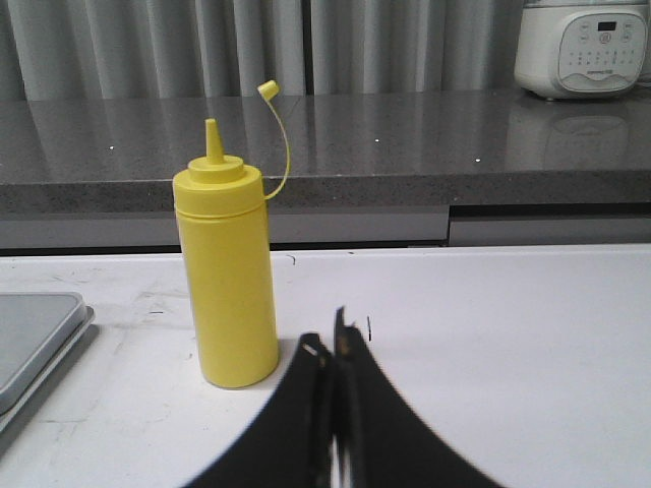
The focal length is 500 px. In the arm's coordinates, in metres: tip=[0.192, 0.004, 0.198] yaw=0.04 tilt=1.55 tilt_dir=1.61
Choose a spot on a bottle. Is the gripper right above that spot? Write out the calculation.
Bottle: pixel (220, 205)
Going straight down, the gripper lands: below the picture
Gap right in the picture ≈ -0.074 m
Gap up in the picture ≈ 0.212 m
Picture right, in the arm's axes = (cos(yaw), sin(yaw)) = (cos(0.04), sin(0.04)) = (0.999, 0.040)
Picture up, in the arm's axes = (-sin(yaw), cos(yaw)) = (-0.040, 0.999)
Move = gap right * picture right + gap up * picture up = -0.074 * (0.999, 0.040) + 0.212 * (-0.040, 0.999) = (-0.082, 0.209) m
Goal = tip + move = (0.192, 0.004) + (-0.082, 0.209) = (0.110, 0.213) m
Distance to move = sqrt((-0.082)^2 + 0.209^2) = 0.225 m
Lined up (within 0.02 m)? 0.225 >= 0.02, so no
